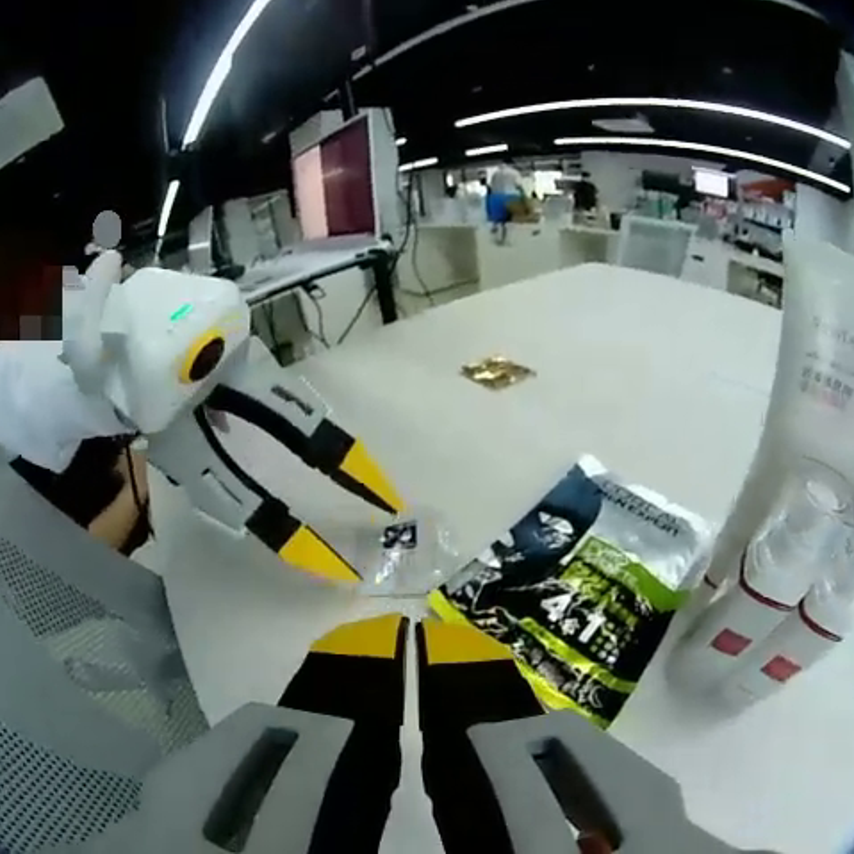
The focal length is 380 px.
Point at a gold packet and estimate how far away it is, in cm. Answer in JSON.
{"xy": [496, 371], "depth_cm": 41.0}
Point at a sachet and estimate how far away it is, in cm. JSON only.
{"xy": [402, 533], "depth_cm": 24.1}
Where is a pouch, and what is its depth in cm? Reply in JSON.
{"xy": [580, 587], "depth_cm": 18.1}
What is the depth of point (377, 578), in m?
0.214
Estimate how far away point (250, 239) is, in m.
4.127
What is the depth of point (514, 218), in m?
2.461
